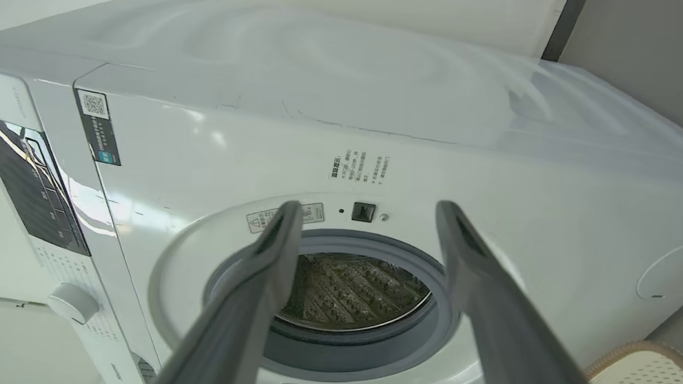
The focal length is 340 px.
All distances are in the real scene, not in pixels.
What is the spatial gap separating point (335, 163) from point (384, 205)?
7.9 cm

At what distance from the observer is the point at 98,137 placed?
29.0cm

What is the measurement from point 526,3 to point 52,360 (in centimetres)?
169.3

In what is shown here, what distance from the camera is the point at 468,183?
11.77 inches

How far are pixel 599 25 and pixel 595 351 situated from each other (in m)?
0.64

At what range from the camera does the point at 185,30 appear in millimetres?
407

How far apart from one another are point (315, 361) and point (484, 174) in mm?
443

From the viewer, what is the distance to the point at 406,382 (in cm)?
57.3

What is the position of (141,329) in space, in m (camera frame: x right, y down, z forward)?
(-0.265, 0.182, 0.463)

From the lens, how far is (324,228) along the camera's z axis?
36.5 cm

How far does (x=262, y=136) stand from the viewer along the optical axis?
280 millimetres

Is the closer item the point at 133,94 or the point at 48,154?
the point at 133,94

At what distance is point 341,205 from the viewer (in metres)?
0.34

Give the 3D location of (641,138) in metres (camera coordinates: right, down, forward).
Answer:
(0.366, -0.066, 0.382)

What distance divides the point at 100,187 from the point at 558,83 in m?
0.65

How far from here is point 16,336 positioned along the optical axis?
1.14 metres

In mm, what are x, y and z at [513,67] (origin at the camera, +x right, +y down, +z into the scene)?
(305, -222, 582)

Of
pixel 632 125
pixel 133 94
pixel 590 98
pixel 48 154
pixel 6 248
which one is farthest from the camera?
pixel 6 248

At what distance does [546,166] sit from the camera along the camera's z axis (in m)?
0.29

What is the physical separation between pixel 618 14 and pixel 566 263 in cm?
58.1

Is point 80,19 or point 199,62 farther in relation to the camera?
point 80,19

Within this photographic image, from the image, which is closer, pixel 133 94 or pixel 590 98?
pixel 133 94

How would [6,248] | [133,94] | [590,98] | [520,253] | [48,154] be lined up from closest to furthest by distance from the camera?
[133,94] < [48,154] < [520,253] < [590,98] < [6,248]
